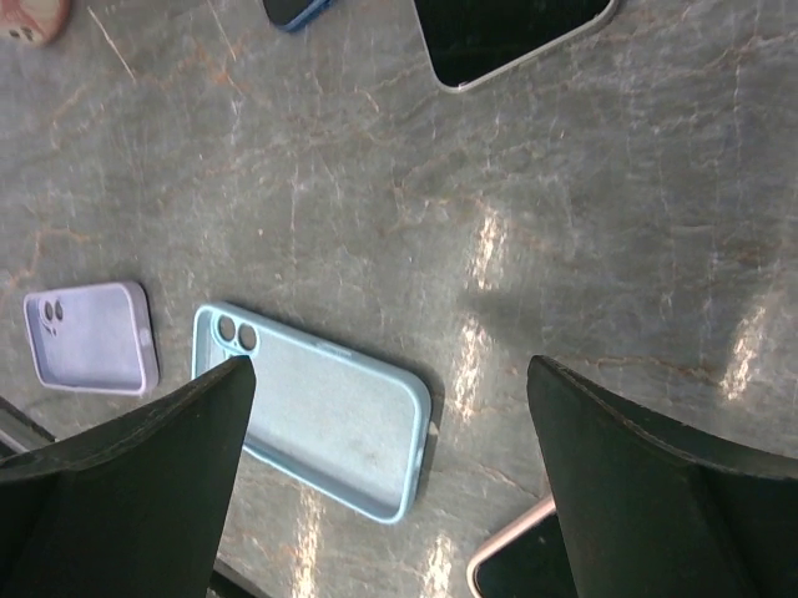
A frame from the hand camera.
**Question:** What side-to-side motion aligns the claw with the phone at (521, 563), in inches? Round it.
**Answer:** Right by 2 inches

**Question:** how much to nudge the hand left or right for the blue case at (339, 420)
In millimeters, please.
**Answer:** Left by 26 millimeters

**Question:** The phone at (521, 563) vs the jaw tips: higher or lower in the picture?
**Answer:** Lower

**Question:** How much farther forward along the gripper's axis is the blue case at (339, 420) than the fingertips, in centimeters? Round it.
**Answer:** 3 centimeters

